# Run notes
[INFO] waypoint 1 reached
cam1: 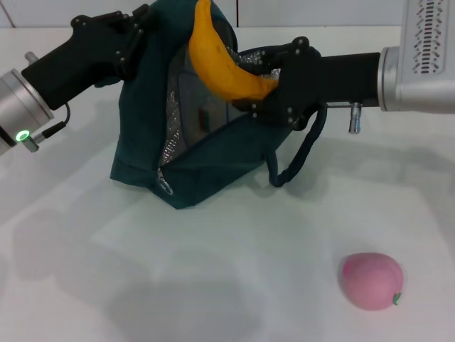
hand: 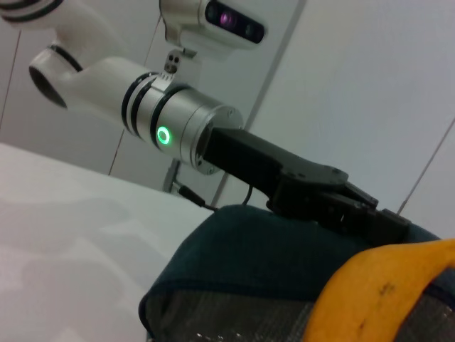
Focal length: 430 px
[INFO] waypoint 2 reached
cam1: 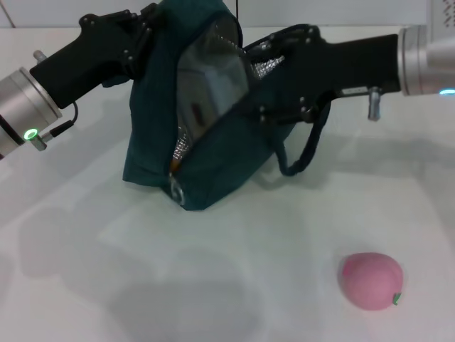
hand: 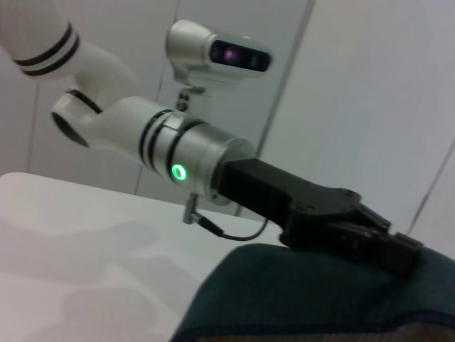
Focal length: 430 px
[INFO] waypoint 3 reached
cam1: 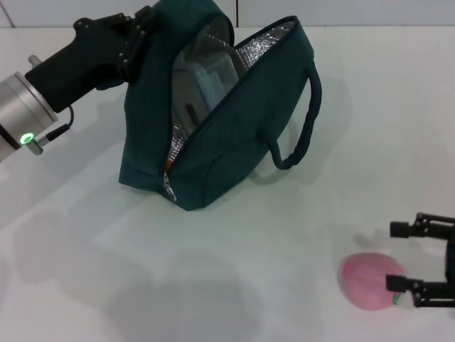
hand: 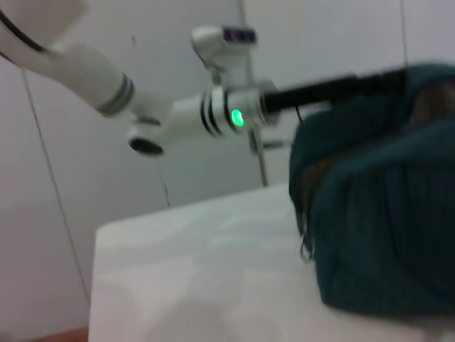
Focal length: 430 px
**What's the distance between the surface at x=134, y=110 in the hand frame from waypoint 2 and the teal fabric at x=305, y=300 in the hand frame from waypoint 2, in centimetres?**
23.5 cm.

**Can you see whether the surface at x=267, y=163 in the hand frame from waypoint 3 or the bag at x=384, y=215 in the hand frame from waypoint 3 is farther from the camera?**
The surface at x=267, y=163 in the hand frame from waypoint 3.

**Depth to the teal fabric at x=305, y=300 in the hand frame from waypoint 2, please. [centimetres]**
26.7 cm.

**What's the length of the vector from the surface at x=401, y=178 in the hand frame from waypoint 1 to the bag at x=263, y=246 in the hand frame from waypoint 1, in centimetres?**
38.8 cm.

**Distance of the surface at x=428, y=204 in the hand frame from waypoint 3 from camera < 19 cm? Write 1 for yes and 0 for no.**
0

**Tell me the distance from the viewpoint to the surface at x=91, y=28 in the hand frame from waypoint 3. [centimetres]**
132.4 cm.

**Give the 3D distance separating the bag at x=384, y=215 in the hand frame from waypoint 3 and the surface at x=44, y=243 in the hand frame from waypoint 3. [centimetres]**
152.3 cm.

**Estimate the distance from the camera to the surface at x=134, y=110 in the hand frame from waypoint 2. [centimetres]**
40.1 cm.

